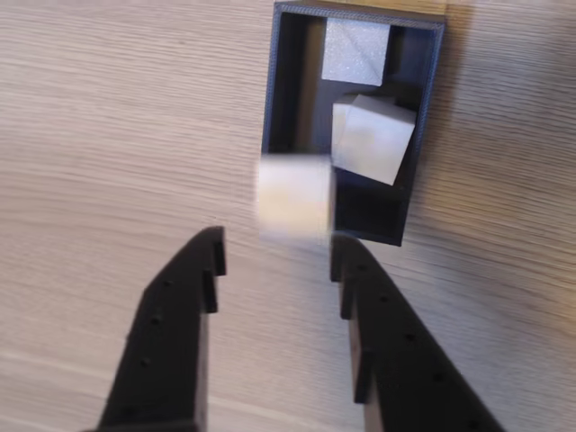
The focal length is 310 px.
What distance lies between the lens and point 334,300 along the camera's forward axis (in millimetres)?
177

